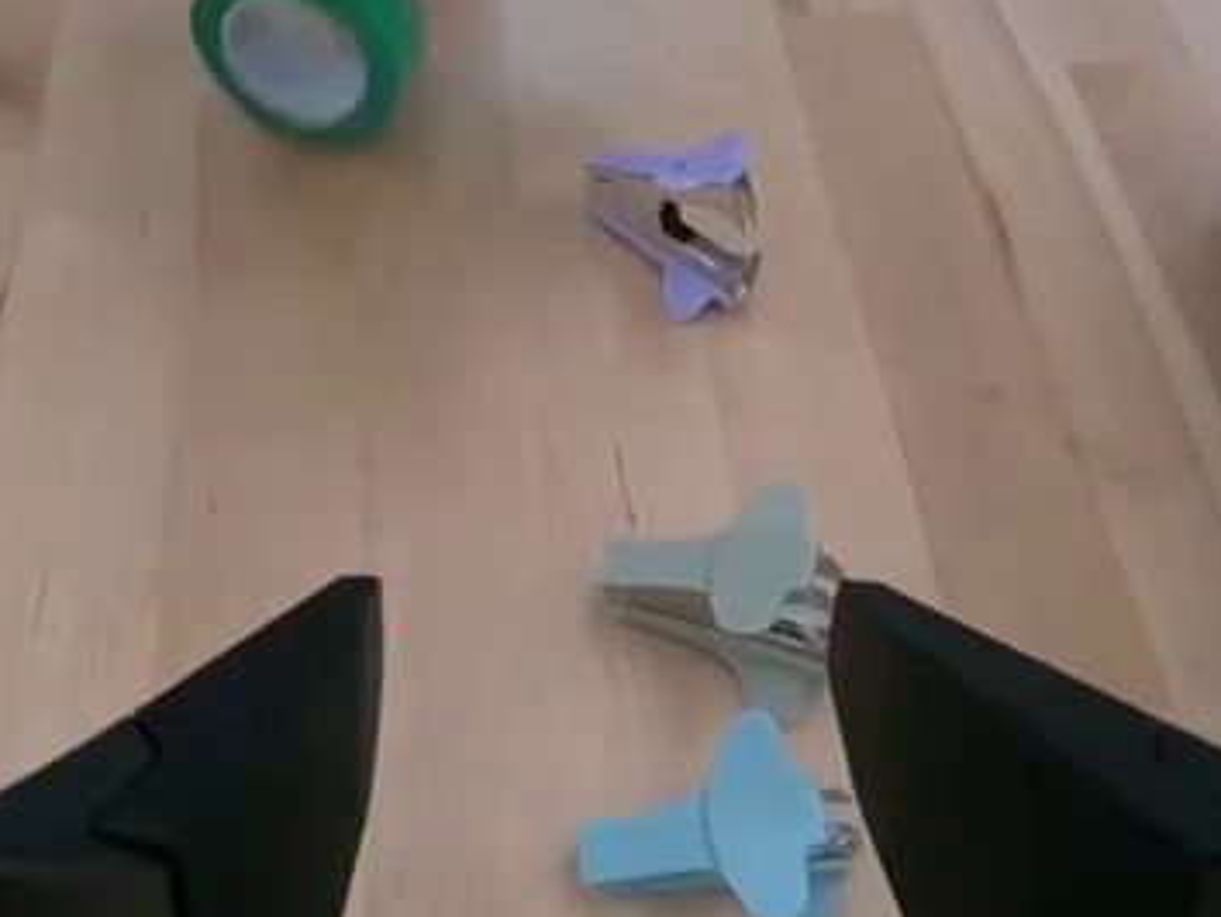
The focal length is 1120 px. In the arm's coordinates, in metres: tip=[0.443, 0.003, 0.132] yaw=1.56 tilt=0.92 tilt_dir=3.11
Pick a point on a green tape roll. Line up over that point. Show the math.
Green tape roll: pixel (301, 8)
Where the gripper would land: (542, 903)
Gap right in the picture ≈ -0.070 m
Gap up in the picture ≈ 0.233 m
Picture right, in the arm's axes = (cos(yaw), sin(yaw)) = (cos(1.56), sin(1.56)) = (0.011, 1.000)
Picture up, in the arm's axes = (-sin(yaw), cos(yaw)) = (-1.000, 0.011)
Move = gap right × picture right + gap up × picture up = -0.070 × (0.011, 1.000) + 0.233 × (-1.000, 0.011) = (-0.234, -0.067) m
New position = tip + move = (0.443, 0.003) + (-0.234, -0.067) = (0.209, -0.064) m
Length of the move = √((-0.234)² + (-0.067)²) = 0.243 m
Lined up before the move (within 0.02 m)? 0.243 ≥ 0.02, so no
